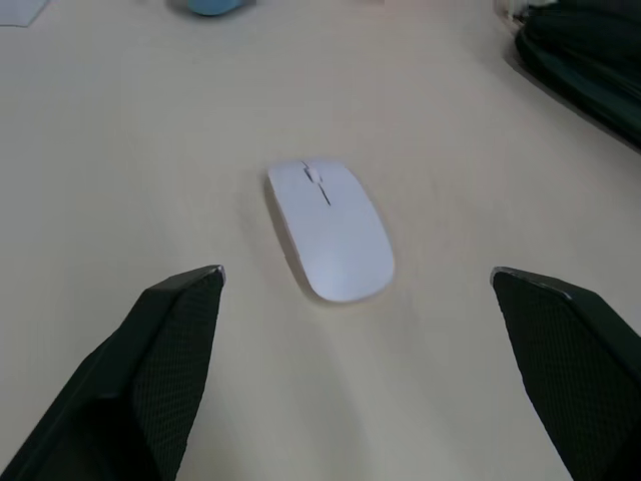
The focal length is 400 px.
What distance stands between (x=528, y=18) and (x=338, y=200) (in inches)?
13.26

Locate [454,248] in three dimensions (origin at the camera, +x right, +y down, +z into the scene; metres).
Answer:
(0.085, 0.003, 0.247)

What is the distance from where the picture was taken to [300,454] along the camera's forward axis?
0.532ft

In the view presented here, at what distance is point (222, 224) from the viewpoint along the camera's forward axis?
0.240 metres

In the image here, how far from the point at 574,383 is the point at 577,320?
11mm

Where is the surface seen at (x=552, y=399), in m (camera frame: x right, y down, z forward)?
(0.045, 0.030, 0.075)

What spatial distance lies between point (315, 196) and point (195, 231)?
0.078 m

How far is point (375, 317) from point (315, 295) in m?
0.034

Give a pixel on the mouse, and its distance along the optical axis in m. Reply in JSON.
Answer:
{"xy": [331, 230], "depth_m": 0.240}

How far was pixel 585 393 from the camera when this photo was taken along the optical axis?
6.6 centimetres

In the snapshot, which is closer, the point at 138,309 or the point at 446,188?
the point at 138,309

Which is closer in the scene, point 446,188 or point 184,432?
point 184,432

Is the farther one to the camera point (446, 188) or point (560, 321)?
point (446, 188)

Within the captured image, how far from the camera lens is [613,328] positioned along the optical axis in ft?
0.216

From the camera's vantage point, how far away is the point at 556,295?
0.247ft

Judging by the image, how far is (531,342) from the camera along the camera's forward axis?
0.271 ft

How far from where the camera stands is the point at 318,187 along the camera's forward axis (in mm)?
261

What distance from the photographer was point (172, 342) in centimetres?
6.9
